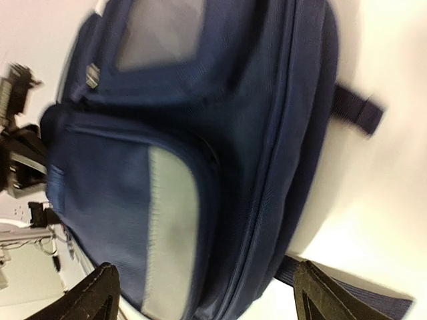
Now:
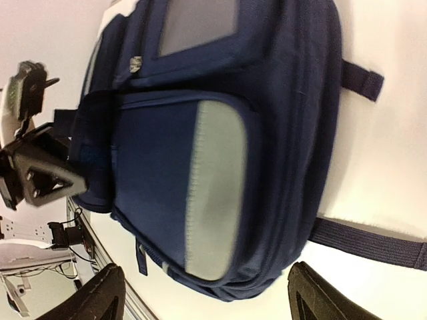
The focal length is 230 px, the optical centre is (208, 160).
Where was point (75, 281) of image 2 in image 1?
[53, 258]
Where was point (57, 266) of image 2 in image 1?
[37, 241]
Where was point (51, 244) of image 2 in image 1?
[30, 223]
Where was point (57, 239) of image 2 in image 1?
[36, 218]
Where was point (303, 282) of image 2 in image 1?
on the gripper
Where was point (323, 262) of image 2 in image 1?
[272, 301]
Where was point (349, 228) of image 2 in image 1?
hidden
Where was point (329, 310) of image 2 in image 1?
on the gripper
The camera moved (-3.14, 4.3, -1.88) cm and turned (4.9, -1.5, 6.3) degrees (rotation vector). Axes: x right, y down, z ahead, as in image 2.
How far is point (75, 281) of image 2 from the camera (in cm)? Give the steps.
In image 1: (53, 258)
Lens distortion: too large to triangulate
Depth ≈ 83.3 cm
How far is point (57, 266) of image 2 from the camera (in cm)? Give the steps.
In image 1: (37, 241)
Lens distortion: too large to triangulate
Depth ≈ 80.4 cm
